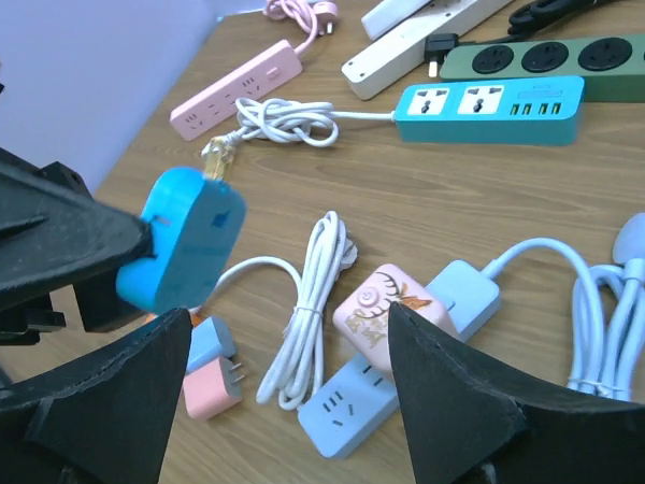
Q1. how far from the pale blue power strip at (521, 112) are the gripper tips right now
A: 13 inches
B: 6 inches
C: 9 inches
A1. A: 13 inches

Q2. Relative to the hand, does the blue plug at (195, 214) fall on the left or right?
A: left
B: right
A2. A: left

